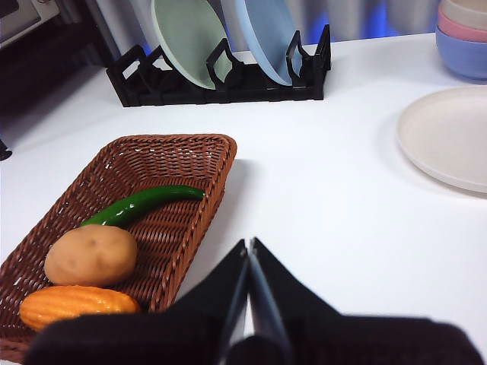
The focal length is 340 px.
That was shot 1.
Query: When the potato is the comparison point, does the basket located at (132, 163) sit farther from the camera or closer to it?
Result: farther
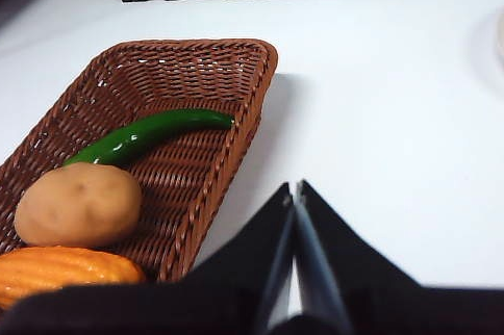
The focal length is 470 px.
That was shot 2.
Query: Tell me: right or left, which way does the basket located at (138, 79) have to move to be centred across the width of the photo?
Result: right
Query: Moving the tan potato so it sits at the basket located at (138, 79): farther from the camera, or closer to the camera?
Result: farther
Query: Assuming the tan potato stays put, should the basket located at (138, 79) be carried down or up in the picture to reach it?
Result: down
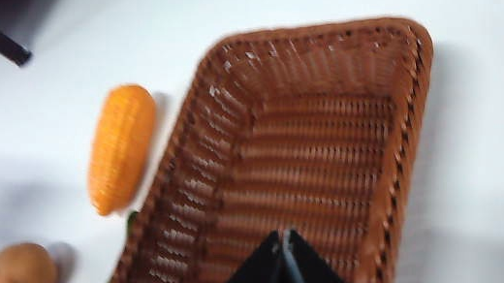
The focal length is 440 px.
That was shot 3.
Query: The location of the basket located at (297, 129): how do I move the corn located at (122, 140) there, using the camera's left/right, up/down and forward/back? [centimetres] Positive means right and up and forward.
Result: 16.0, 0.8, -2.8
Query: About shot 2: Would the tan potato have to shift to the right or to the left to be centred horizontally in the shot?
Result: right
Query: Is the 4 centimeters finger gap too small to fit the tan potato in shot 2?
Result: yes
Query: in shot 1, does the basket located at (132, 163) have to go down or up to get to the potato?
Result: down
